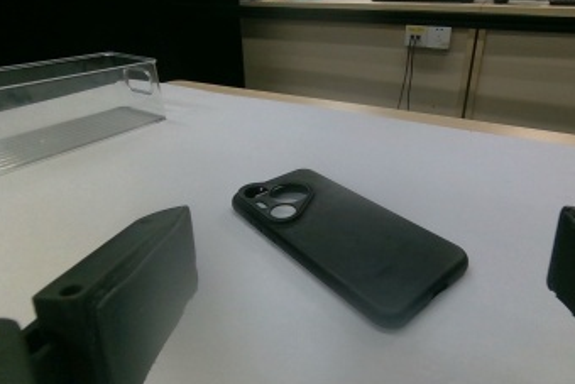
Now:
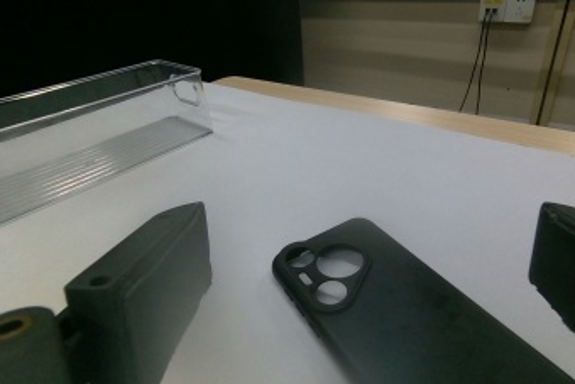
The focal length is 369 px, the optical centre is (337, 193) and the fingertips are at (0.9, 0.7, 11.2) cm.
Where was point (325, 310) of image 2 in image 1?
[278, 221]
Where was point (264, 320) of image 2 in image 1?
[228, 237]
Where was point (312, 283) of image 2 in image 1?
[266, 207]
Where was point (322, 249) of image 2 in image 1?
[274, 188]
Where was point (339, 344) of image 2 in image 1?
[292, 243]
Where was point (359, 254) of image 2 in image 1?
[305, 190]
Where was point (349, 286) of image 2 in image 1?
[297, 206]
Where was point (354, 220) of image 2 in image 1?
[300, 170]
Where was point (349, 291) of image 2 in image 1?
[297, 209]
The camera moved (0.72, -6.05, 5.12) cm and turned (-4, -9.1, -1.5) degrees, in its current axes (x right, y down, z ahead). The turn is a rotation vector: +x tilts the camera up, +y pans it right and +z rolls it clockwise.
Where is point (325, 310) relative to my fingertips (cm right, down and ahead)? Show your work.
In image 1: (278, 221)
Lens distortion: small
Corrected for the turn = (278, 221) rotated by (4, 9.1, 1.5) degrees = (337, 194)
Disparity in y = 194 − 310 = -116 px
Pixels from centre = 194 − 193 = 1 px
Depth = (focal length × move down − pixels from centre × move ahead) ÷ disparity = (369 × (-6.05) − 1 × 5.12) ÷ (-116) = (-2232.45 − 5.12) ÷ (-116) = -2237.57 ÷ (-116) = 19.3 cm
Right of the camera = (x − centre x) × depth ÷ focal length = (325 − 337) × 19.3 ÷ 369 = -0.6 cm
Down from the camera = (y − centre y) × depth ÷ focal length = (310 − 193) × 19.3 ÷ 369 = 6.1 cm
From the fingertips = (right, down, depth) − fingertips = (-0.6, 6.1, 19.3) − (0.9, 0.7, 11.2) = (-1.5, 5.4, 8.1) cm
Would closing now pinch that exact spot? no
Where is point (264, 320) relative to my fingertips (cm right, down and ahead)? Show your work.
In image 1: (228, 237)
Lens distortion: small
Corrected for the turn = (228, 237) rotated by (4, 9.1, 1.5) degrees = (289, 208)
Disparity in y = 208 − 320 = -112 px
Pixels from centre = 208 − 193 = 15 px
Depth = (focal length × move down − pixels from centre × move ahead) ÷ disparity = (369 × (-6.05) − 15 × 5.12) ÷ (-112) = (-2232.45 − 76.8) ÷ (-112) = -2309.25 ÷ (-112) = 20.6 cm
Right of the camera = (x − centre x) × depth ÷ focal length = (264 − 337) × 20.6 ÷ 369 = -4.1 cm
Down from the camera = (y − centre y) × depth ÷ focal length = (320 − 193) × 20.6 ÷ 369 = 7.1 cm
From the fingertips = (right, down, depth) − fingertips = (-4.1, 7.1, 20.6) − (0.9, 0.7, 11.2) = (-5.0, 6.4, 9.4) cm
Would closing now pinch that exact spot? no
